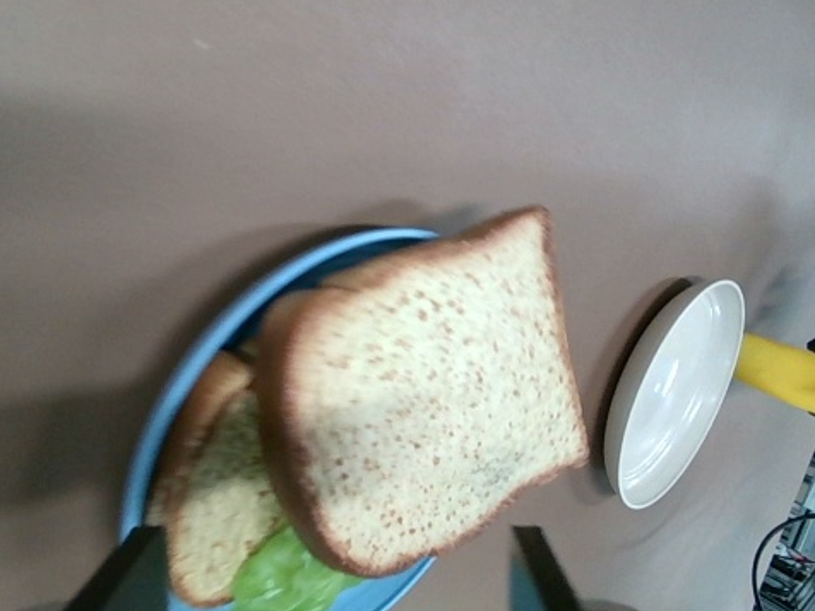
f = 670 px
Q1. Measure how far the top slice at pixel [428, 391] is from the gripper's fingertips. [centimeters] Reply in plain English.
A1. About 7.4 centimeters from the top slice at pixel [428, 391].

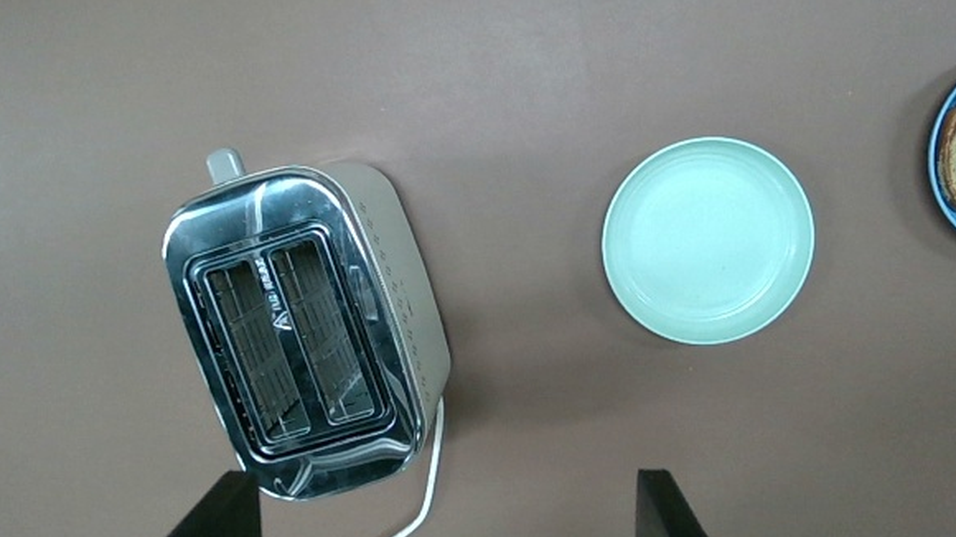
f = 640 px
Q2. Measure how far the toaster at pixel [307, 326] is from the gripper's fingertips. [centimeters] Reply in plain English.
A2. About 34.1 centimeters from the toaster at pixel [307, 326].

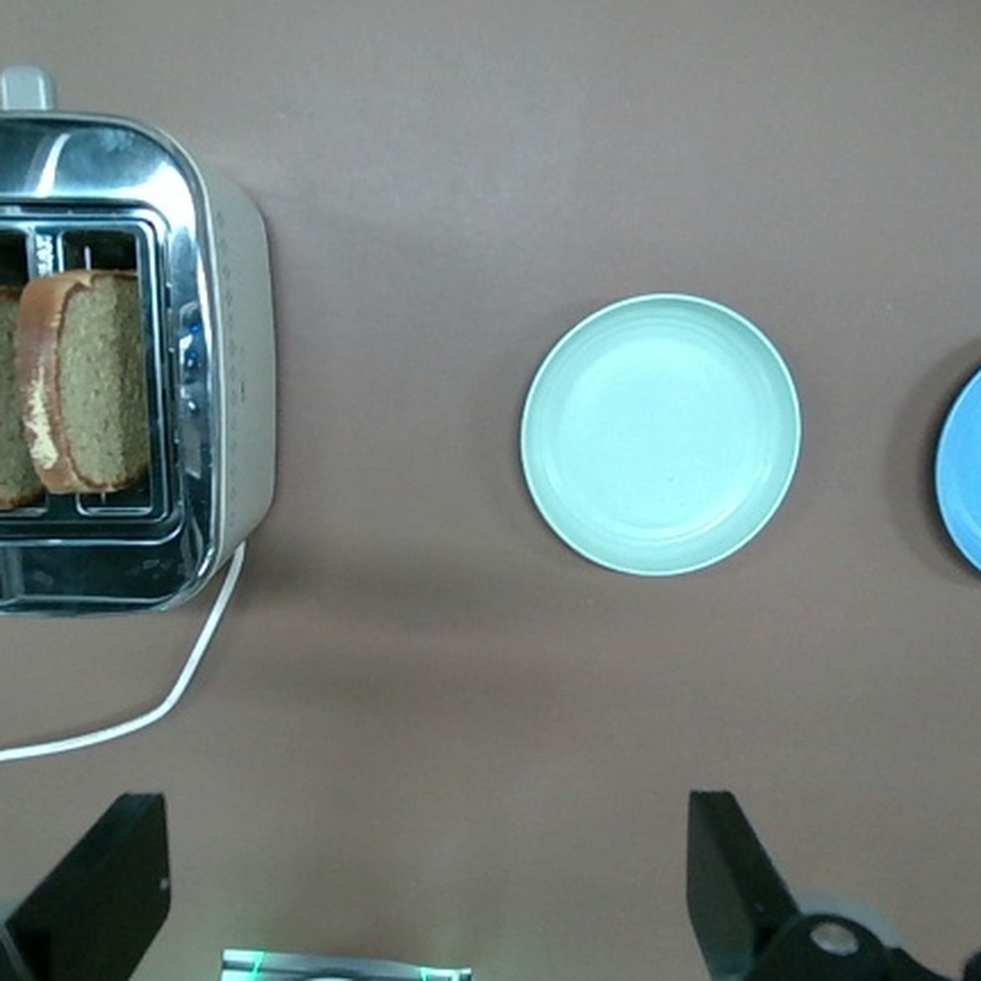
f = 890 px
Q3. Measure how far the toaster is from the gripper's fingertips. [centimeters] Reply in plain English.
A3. About 34.7 centimeters from the toaster.

